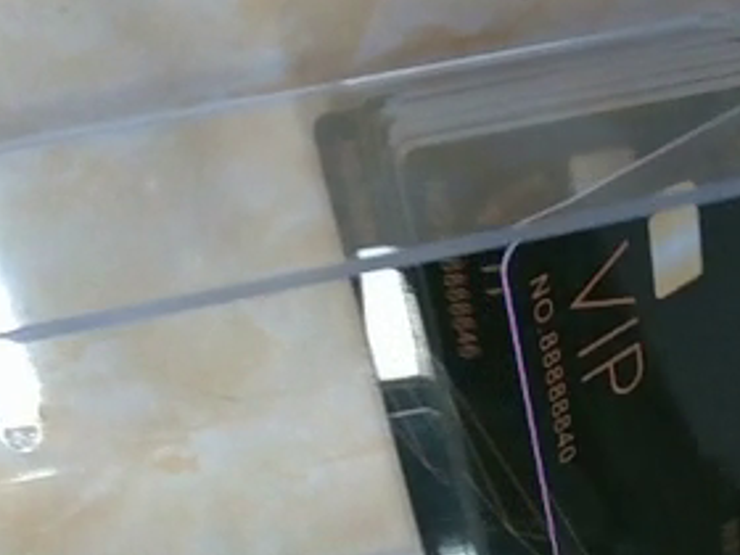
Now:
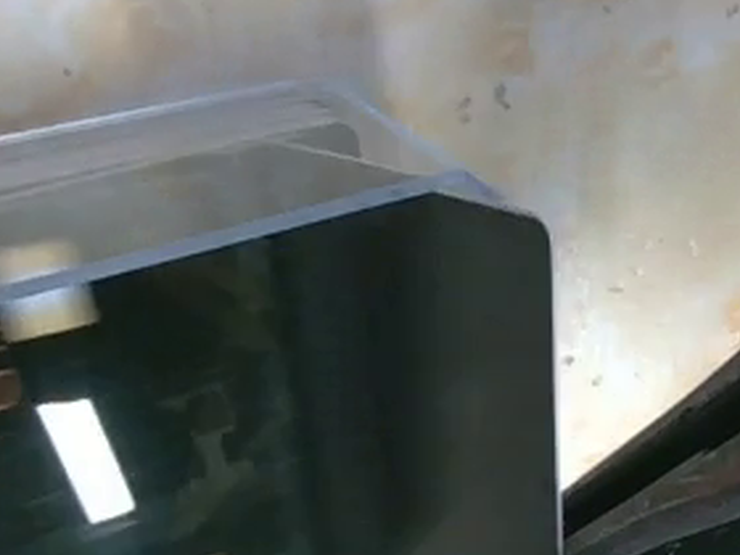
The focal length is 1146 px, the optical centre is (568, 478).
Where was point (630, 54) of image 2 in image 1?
out of view
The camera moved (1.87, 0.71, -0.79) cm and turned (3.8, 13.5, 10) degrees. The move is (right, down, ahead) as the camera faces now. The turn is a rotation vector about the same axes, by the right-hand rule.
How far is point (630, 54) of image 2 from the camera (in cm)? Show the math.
Match in image 1: out of view, so can't triangulate
Depth ~ 20.2 cm
